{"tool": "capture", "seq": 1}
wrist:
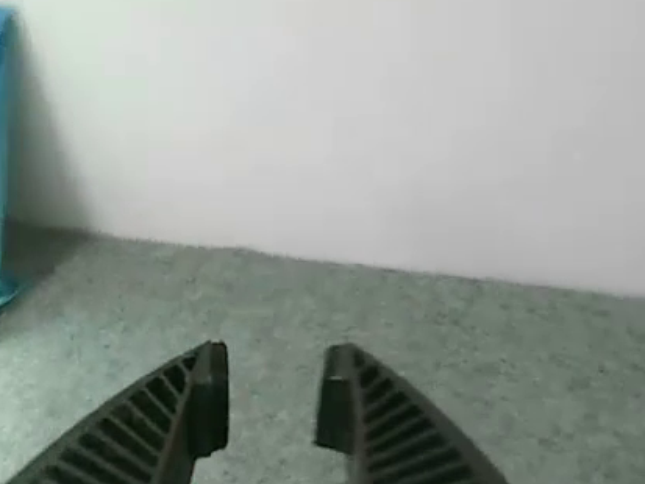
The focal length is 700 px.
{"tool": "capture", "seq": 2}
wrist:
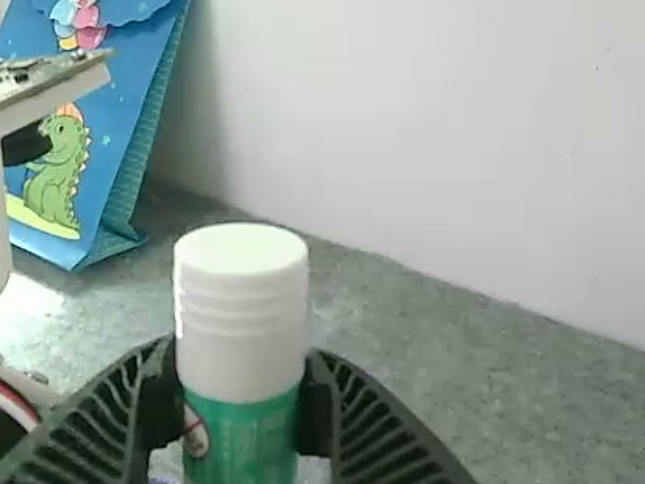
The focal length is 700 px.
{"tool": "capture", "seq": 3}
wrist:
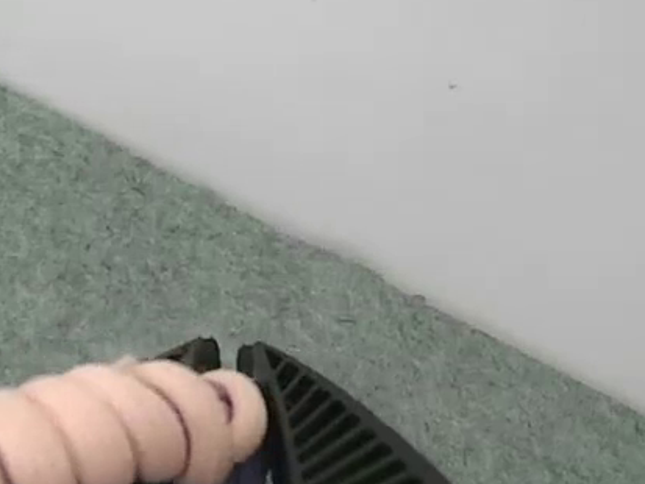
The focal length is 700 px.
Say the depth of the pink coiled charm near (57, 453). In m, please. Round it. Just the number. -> 0.08
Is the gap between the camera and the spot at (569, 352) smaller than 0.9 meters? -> yes
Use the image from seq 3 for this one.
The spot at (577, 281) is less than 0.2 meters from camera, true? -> no
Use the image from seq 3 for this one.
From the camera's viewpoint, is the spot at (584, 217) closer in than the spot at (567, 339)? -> yes
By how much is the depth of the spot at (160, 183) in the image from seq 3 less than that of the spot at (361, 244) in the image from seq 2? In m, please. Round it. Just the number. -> 0.22
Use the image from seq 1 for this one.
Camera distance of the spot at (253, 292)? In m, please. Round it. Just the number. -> 0.56
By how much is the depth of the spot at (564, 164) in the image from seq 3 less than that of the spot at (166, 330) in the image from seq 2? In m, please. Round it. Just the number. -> 0.14
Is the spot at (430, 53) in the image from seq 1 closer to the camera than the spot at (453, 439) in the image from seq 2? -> no
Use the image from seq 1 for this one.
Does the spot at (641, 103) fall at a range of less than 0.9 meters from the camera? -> yes
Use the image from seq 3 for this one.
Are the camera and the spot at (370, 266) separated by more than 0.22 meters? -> yes
